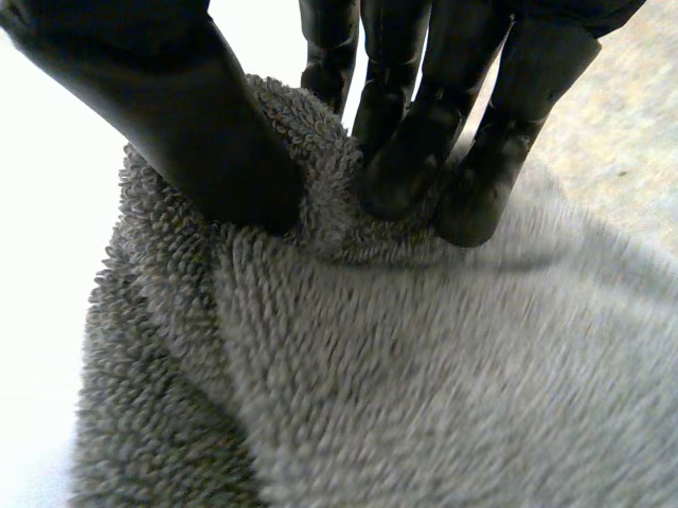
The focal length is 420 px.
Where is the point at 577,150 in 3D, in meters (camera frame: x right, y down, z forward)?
(0.367, -0.151, 0.626)

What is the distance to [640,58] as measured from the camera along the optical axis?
572mm

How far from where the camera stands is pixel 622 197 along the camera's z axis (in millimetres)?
572

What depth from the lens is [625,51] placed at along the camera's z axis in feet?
1.930

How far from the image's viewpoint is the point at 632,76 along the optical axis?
57.7 centimetres

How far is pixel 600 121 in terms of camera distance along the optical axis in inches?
23.85

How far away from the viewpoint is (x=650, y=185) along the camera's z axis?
546mm

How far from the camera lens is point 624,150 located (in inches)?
22.68

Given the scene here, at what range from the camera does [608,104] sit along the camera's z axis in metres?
0.599

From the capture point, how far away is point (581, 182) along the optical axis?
61.8 cm
